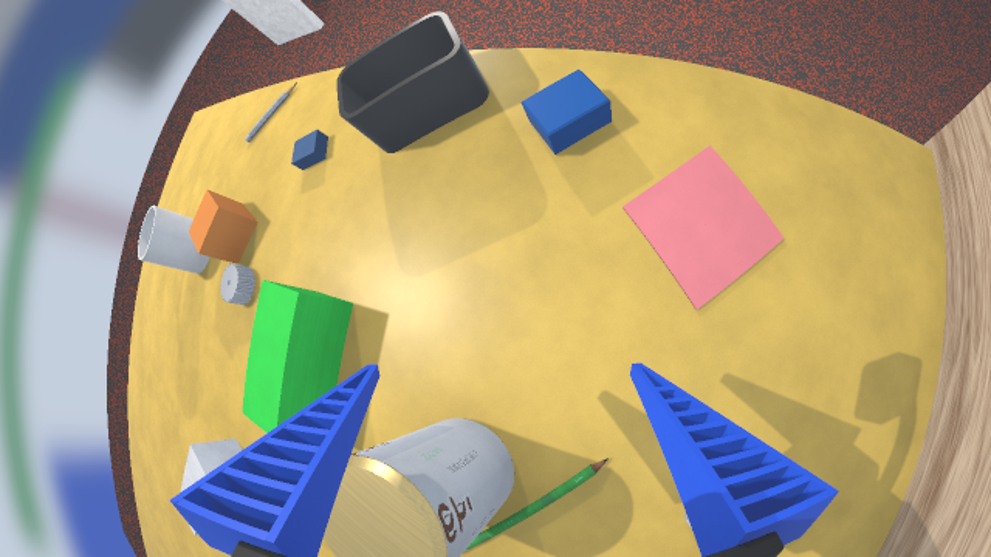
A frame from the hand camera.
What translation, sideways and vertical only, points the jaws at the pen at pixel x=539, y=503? right by 24 mm / down by 126 mm
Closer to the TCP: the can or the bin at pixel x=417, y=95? the can
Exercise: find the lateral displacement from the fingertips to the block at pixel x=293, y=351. left by 148 mm
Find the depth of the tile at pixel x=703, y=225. 202 mm
